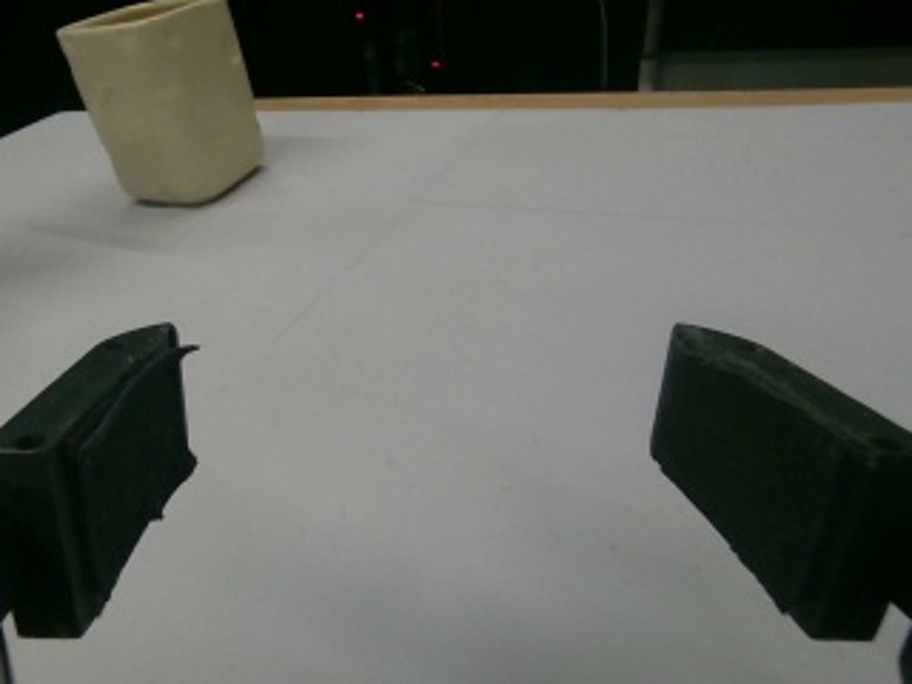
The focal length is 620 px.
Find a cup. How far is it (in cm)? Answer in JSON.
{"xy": [155, 58], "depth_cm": 33.4}
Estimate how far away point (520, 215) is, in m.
0.310
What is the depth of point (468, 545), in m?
0.166
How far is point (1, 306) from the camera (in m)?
0.327
